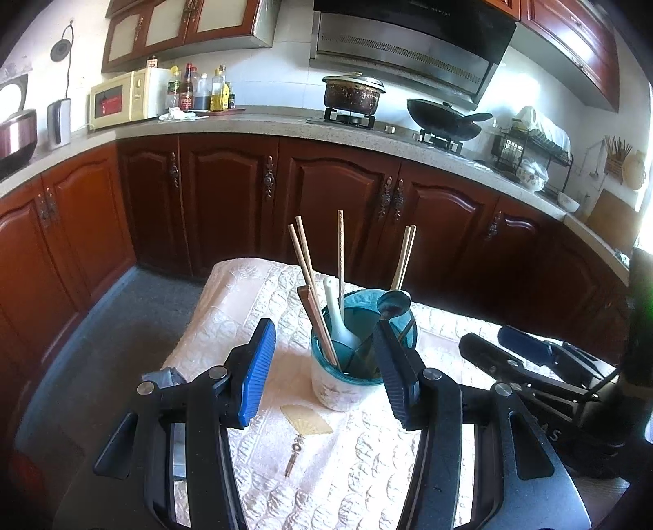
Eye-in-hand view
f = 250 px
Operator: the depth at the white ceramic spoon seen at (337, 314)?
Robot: The estimated depth of the white ceramic spoon seen at (337, 314) from the camera is 0.30 meters.
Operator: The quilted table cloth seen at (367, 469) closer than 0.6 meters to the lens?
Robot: yes
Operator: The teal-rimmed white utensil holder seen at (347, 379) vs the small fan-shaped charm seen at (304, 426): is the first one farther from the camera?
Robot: no
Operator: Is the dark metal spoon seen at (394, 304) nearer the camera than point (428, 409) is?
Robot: no
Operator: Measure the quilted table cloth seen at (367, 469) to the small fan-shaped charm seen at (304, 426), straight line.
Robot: The distance separating the quilted table cloth seen at (367, 469) and the small fan-shaped charm seen at (304, 426) is roughly 0.10 meters.
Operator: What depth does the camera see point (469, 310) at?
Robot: Point (469, 310) appears at a camera distance of 1.02 meters.
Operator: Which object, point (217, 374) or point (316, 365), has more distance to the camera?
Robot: Checking point (217, 374) against point (316, 365), the farther from the camera turns out to be point (316, 365).
